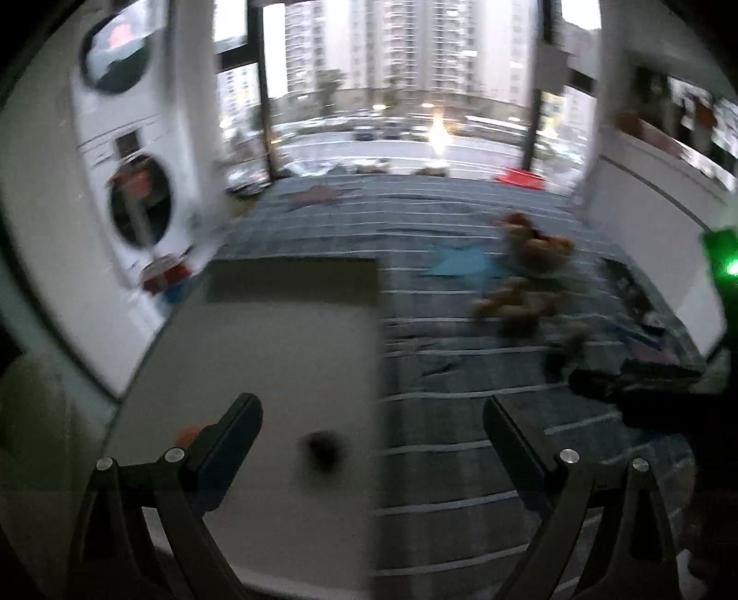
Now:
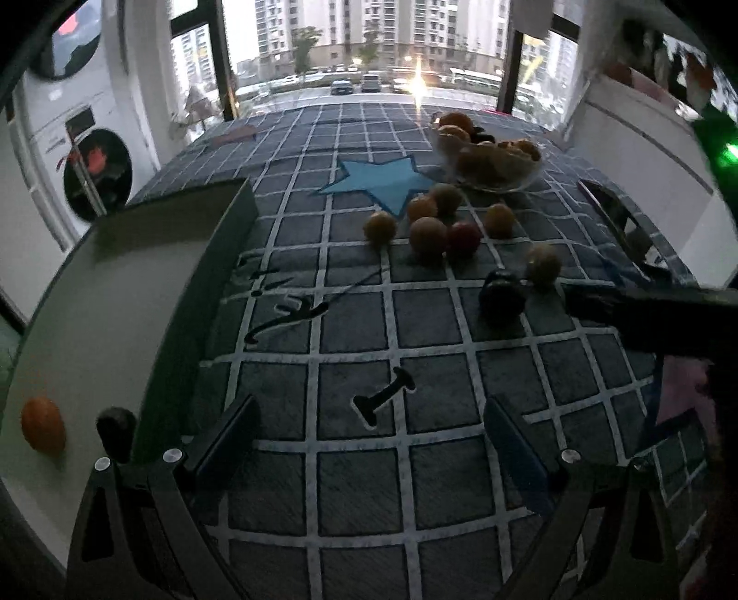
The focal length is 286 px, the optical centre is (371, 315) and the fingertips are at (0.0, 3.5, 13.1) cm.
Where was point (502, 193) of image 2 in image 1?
[549, 278]
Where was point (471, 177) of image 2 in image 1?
[530, 268]
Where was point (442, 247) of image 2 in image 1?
[521, 325]
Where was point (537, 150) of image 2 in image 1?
[573, 243]
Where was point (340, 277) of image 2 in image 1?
[461, 343]
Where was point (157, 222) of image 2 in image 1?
[274, 279]
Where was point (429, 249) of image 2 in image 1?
[513, 326]
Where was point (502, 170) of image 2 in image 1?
[550, 262]
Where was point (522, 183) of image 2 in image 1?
[562, 269]
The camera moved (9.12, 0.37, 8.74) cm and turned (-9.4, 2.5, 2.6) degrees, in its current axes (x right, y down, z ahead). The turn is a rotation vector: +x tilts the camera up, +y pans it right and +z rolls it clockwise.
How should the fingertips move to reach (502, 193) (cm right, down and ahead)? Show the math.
Match in image 1: (549, 278)
Lens distortion: too large to triangulate
Depth ≈ 23.8 cm
Right of the camera ≈ 12.7 cm
Down from the camera ≈ -11.8 cm
From the fingertips = (right, down, depth) − fingertips = (12.7, -11.8, 23.8) − (0.0, 3.5, 13.1) = (12.7, -15.3, 10.7) cm
Between the fingers? no
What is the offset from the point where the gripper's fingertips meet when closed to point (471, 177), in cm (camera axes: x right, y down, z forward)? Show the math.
Match in image 1: (530, 268)
Lens distortion: too large to triangulate
Depth ≈ 23.1 cm
Right of the camera ≈ 9.3 cm
Down from the camera ≈ -12.8 cm
From the fingertips = (right, down, depth) − fingertips = (9.3, -12.8, 23.1) − (0.0, 3.5, 13.1) = (9.3, -16.3, 10.0) cm
Between the fingers? no
